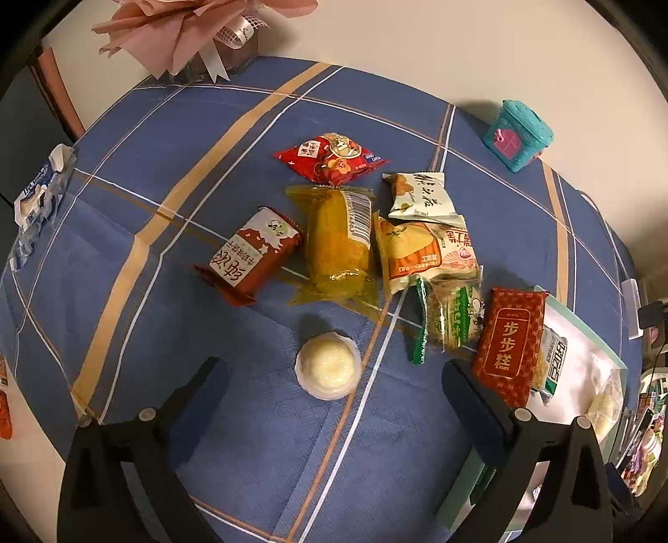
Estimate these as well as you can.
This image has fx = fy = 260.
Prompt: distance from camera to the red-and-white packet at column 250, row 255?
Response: around 0.18 m

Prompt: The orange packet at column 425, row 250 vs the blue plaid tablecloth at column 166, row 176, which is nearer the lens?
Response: the orange packet

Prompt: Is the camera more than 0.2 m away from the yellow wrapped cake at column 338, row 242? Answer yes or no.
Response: no

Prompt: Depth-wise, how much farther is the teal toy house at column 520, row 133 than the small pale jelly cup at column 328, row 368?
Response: around 0.08 m

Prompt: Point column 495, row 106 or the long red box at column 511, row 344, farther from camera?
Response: point column 495, row 106

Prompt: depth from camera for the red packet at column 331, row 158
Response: around 0.19 m

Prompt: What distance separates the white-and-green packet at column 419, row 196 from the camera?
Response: around 0.20 m

